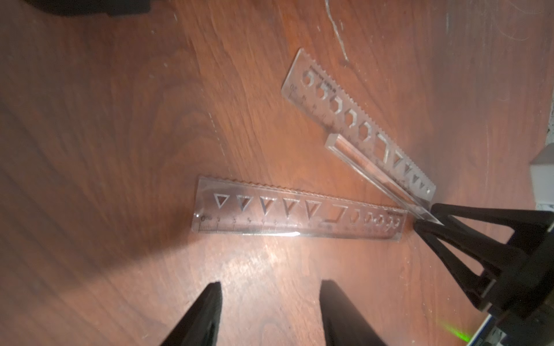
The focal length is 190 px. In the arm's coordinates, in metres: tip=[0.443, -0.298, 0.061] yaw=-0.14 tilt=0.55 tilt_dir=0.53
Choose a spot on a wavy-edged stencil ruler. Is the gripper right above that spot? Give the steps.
Wavy-edged stencil ruler: at (237, 208)
Spot straight below the gripper: (247, 246)
Offset right in the image ≈ -0.006 m
Offset up in the image ≈ 0.026 m
Image right, in the arm's axes = (cos(yaw), sin(yaw)) = (cos(-0.14), sin(-0.14)) = (0.990, -0.140)
Image up, in the arm's axes = (-sin(yaw), cos(yaw)) = (0.140, 0.990)
Move = offset right × image right + offset up × image up = -0.006 × (0.990, -0.140) + 0.026 × (0.140, 0.990) = (-0.002, 0.027) m
Target = tip + move = (0.443, -0.298) + (-0.002, 0.027) = (0.441, -0.271) m
Length of the move = √((-0.002)² + 0.027²) = 0.027 m
Lined up (within 0.02 m)? 0.027 ≥ 0.02, so no
